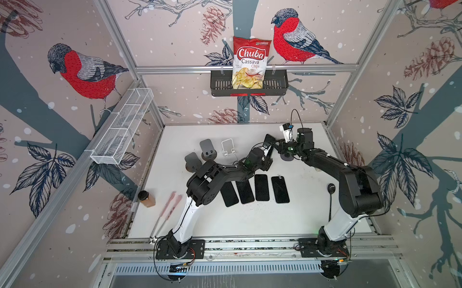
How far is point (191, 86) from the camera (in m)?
1.05
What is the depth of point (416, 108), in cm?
64.5
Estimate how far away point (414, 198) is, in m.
0.67
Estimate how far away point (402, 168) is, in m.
0.71
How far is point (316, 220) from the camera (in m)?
0.82
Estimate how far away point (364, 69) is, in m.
0.93
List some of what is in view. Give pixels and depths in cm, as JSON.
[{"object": "black phone", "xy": [262, 191], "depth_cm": 90.3}, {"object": "black phone", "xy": [279, 185], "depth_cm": 94.3}, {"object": "wooden round phone stand", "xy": [208, 152], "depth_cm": 101.1}, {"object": "purple edged phone on stand", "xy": [246, 195], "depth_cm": 90.2}, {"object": "red cassava chips bag", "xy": [248, 72], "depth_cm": 87.9}, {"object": "white wire mesh basket", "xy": [109, 147], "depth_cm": 71.5}]
